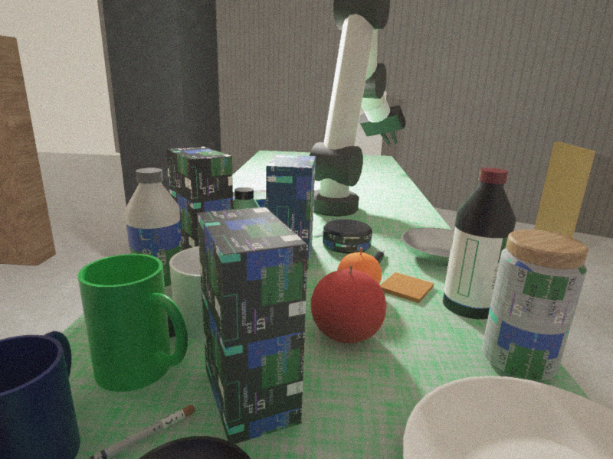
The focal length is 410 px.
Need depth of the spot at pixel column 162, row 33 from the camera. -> Approximately 162.0 cm.
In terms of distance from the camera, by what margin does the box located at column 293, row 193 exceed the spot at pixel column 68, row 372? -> Approximately 23.9 cm.
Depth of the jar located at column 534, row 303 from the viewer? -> Approximately 37.2 cm.
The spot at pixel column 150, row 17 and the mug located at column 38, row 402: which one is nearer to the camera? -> The mug located at column 38, row 402.
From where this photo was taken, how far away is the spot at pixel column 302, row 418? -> Approximately 34.9 cm.
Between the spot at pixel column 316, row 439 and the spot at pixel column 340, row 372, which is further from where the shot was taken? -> The spot at pixel column 340, row 372.
